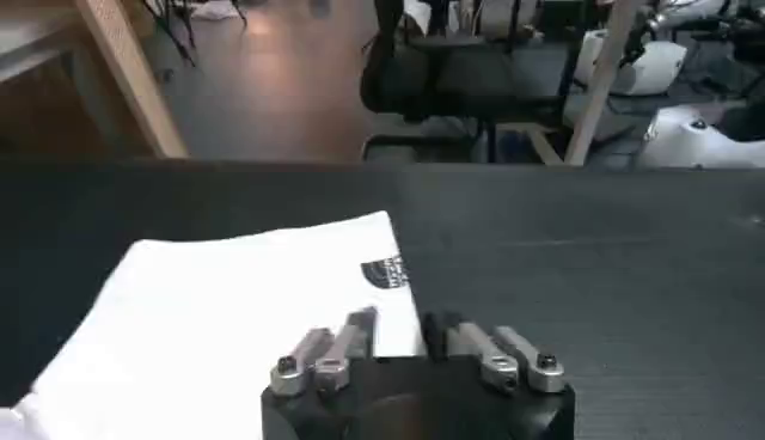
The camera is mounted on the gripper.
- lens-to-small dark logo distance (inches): 9
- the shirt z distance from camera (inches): 9
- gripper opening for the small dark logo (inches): 1
